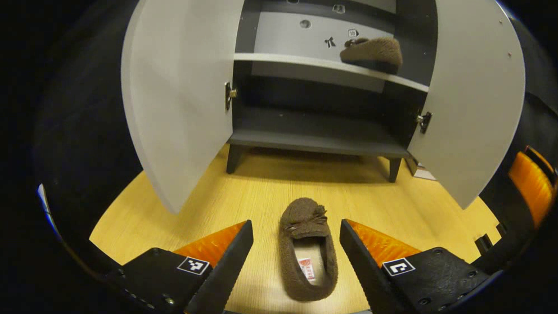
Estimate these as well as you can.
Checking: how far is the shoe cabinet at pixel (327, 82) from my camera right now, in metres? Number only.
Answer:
0.514
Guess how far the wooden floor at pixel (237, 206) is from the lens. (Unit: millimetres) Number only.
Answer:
354
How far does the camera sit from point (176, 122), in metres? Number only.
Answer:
0.174
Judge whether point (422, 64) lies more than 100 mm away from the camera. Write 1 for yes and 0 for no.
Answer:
1
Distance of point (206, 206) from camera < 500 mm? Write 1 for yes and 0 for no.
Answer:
1
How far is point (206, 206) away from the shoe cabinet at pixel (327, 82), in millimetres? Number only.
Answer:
523
